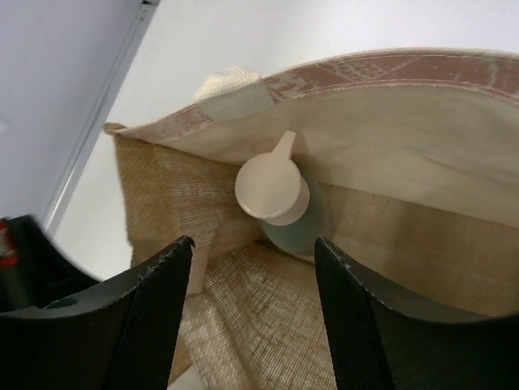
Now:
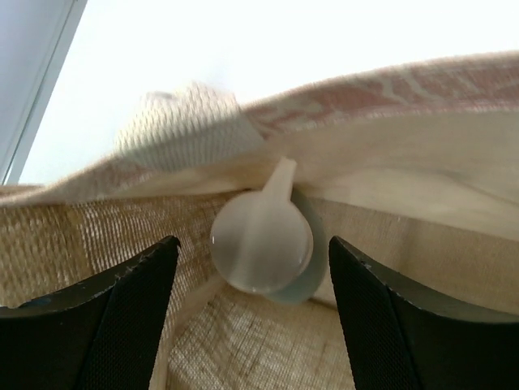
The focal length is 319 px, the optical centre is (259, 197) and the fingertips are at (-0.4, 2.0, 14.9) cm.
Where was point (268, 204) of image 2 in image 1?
[276, 159]
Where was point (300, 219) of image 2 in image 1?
[295, 171]
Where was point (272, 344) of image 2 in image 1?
[280, 295]
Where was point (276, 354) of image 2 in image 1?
[283, 302]
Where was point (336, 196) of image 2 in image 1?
[340, 181]
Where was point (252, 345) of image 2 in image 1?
[264, 295]
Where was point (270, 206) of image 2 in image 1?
[276, 161]
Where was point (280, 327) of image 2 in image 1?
[287, 283]
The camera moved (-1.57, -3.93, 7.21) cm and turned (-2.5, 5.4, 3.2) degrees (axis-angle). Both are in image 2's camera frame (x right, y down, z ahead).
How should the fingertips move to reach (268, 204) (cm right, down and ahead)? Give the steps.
In image 1: (276, 159)
Lens distortion: small
Corrected for the turn = (276, 159) rotated by (2.5, -5.4, -3.2) degrees = (243, 145)
Disparity in y = 145 − 204 = -59 px
Pixels from centre = 145 − 197 = -52 px
Depth = (focal length × move down − pixels from centre × move ahead) / disparity = (319 × (-3.93) − (-52) × 7.21) / (-59) = (-1253.67 − (-374.92)) / (-59) = -878.75 / (-59) = 14.9 cm
Right of the camera = (x − centre x) × depth / focal length = (268 − 259) × 14.9 / 319 = 0.4 cm
Down from the camera = (y − centre y) × depth / focal length = (204 − 197) × 14.9 / 319 = 0.3 cm
From the fingertips = (right, down, depth) − fingertips = (0.4, 0.3, 14.9) − (-0.4, 2.0, 14.9) = (0.8, -1.7, 0.0) cm
If I closed now, would that point be between the fingertips? maybe
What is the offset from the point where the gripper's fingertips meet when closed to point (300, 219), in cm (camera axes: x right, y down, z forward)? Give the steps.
In image 1: (295, 171)
Lens distortion: small
Corrected for the turn = (295, 171) rotated by (2.5, -5.4, -3.2) degrees = (263, 156)
Disparity in y = 156 − 219 = -63 px
Pixels from centre = 156 − 197 = -41 px
Depth = (focal length × move down − pixels from centre × move ahead) / disparity = (319 × (-3.93) − (-41) × 7.21) / (-63) = (-1253.67 − (-295.61)) / (-63) = -958.06 / (-63) = 15.2 cm
Right of the camera = (x − centre x) × depth / focal length = (300 − 259) × 15.2 / 319 = 2.0 cm
Down from the camera = (y − centre y) × depth / focal length = (219 − 197) × 15.2 / 319 = 1.0 cm
From the fingertips = (right, down, depth) − fingertips = (2.0, 1.0, 15.2) − (-0.4, 2.0, 14.9) = (2.4, -1.0, 0.3) cm
If I closed now, would that point be between the fingertips? maybe
